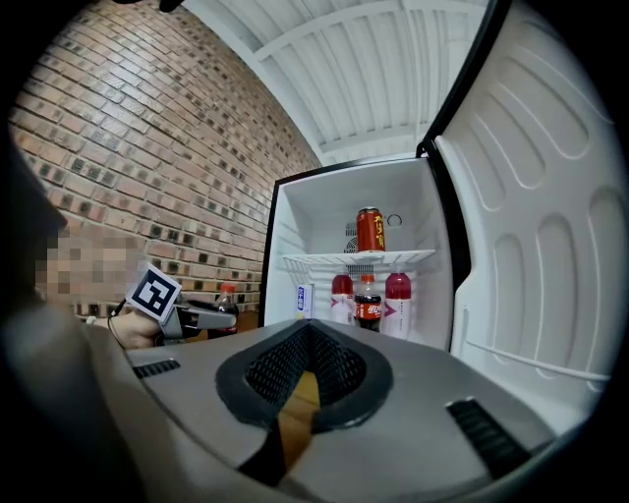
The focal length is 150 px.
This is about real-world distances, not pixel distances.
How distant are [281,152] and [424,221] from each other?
3.717 feet

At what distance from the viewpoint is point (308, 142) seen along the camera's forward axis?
1.428 meters

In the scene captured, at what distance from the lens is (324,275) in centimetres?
49.3

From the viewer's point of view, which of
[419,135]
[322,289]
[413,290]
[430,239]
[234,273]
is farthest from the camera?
[419,135]

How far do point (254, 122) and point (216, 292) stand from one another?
1051 mm

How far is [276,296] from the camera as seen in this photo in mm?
355

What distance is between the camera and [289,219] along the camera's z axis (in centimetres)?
42.3

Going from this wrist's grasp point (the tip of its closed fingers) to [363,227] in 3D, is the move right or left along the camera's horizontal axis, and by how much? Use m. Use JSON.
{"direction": "right", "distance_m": 0.122}

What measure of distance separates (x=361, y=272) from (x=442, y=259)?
0.248 meters

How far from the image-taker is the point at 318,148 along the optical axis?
168.3 centimetres

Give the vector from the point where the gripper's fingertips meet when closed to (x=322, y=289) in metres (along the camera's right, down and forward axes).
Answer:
(0.034, 0.081, 0.375)

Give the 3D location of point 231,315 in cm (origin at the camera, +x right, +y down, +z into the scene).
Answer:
(-15.5, 12.5, 24.2)

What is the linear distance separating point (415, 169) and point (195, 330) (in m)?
0.550

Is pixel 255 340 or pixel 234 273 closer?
pixel 255 340

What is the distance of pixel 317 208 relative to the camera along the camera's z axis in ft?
1.622

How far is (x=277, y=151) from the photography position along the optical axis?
3.260 feet

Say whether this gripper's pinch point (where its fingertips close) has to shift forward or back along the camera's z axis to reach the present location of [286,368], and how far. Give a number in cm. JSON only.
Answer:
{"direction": "back", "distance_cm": 2.9}

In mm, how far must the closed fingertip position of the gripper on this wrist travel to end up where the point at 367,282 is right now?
244

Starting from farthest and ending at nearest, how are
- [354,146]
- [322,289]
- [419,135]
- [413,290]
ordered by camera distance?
1. [354,146]
2. [419,135]
3. [322,289]
4. [413,290]

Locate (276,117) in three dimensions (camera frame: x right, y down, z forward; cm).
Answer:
(-30.8, -107.0, 94.9)

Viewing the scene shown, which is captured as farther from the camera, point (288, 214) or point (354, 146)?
point (354, 146)

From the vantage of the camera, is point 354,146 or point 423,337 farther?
point 354,146

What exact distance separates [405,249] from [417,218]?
98 millimetres

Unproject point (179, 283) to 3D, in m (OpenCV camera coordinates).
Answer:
(-0.536, 0.136, 0.460)

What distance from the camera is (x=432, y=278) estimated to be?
0.851 feet

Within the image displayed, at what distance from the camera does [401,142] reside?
1525 mm

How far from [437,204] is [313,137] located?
75.72 inches
